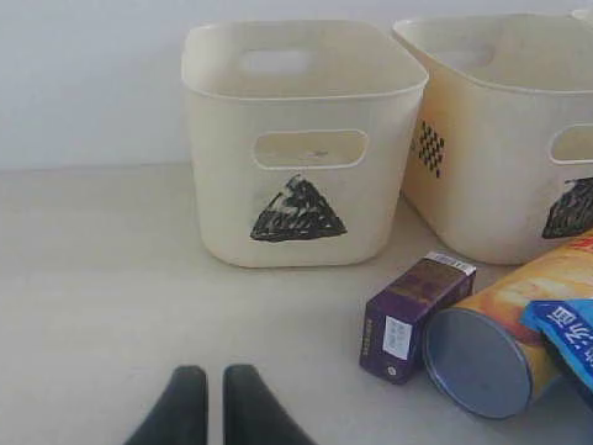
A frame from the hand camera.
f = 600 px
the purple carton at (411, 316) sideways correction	Right by 11 cm.
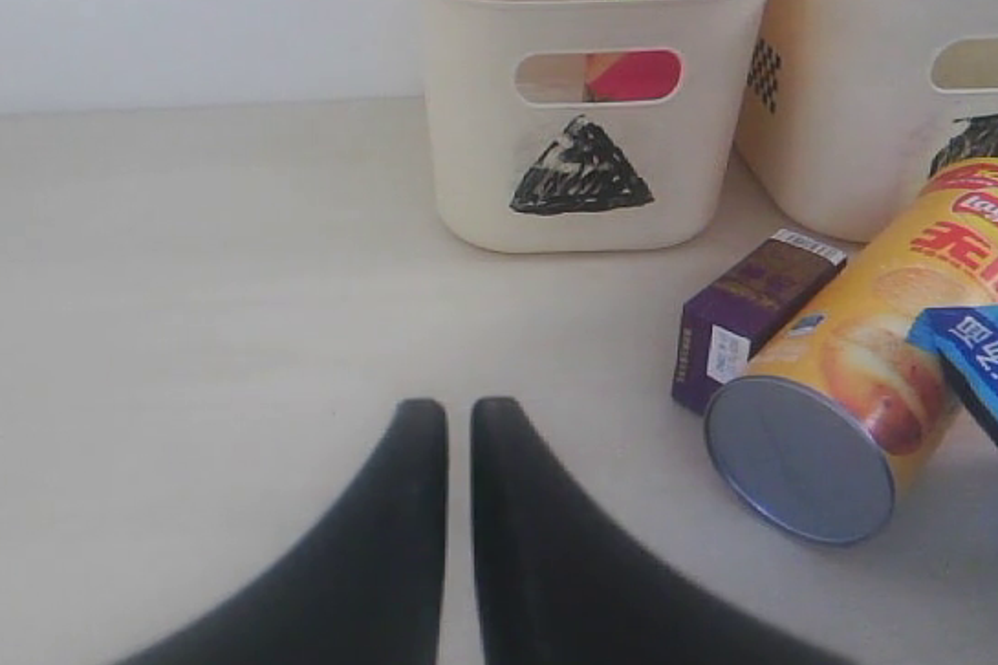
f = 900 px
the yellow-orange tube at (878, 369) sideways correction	Right by 14 cm.
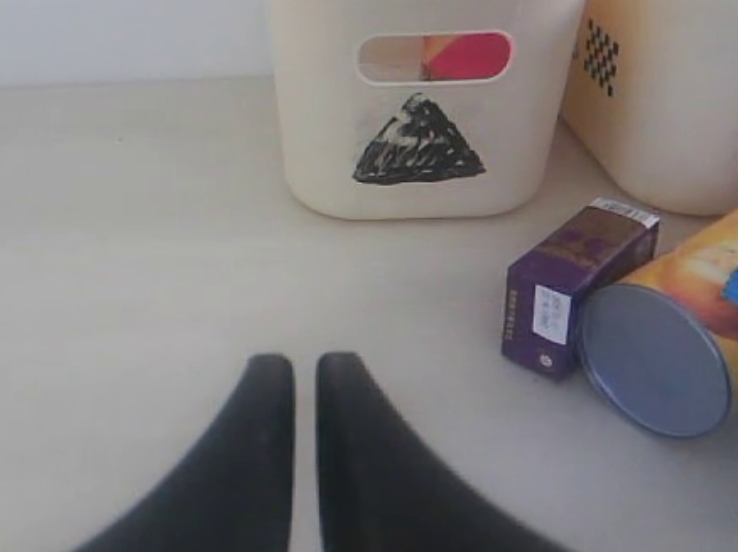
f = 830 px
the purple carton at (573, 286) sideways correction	Right by 11 cm.
